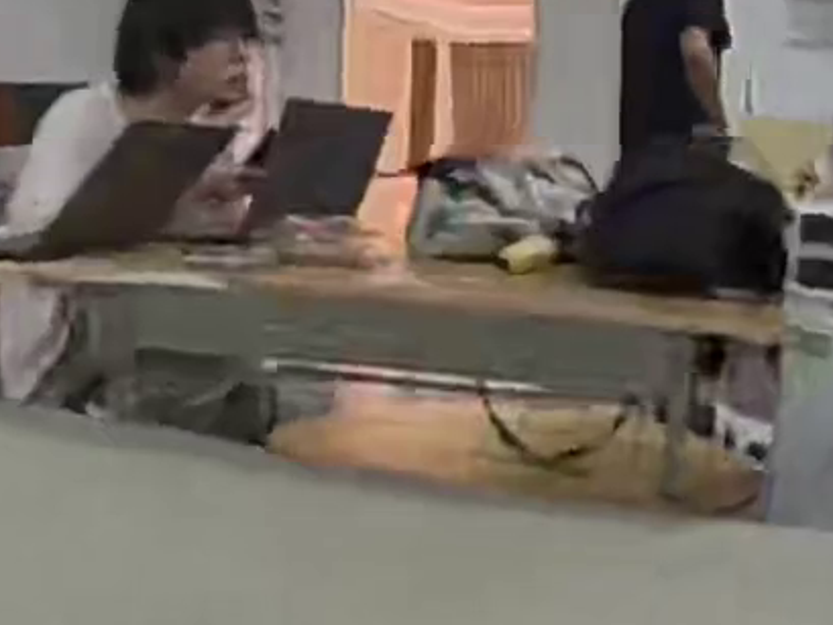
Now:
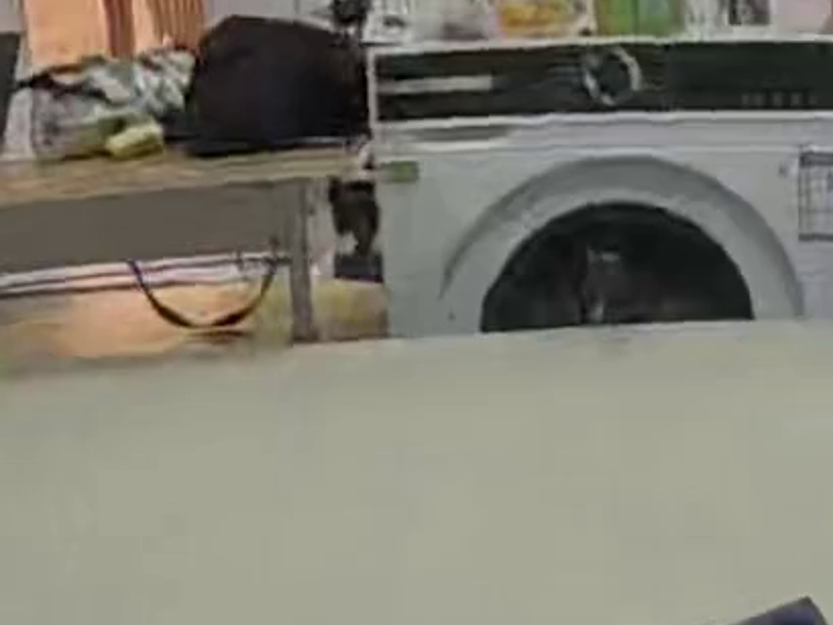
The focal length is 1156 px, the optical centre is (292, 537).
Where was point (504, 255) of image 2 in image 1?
out of view
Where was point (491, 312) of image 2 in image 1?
out of view
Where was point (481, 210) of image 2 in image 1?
out of view
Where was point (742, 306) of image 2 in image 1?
out of view
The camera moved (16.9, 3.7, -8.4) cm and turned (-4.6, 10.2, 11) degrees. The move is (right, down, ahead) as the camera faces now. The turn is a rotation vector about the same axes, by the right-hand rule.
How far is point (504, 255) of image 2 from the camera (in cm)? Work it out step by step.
Same point in image 1: out of view, so can't triangulate
Estimated depth: about 138.2 cm
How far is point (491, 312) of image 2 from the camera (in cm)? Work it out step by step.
Same point in image 1: out of view, so can't triangulate
Estimated depth: about 142.2 cm
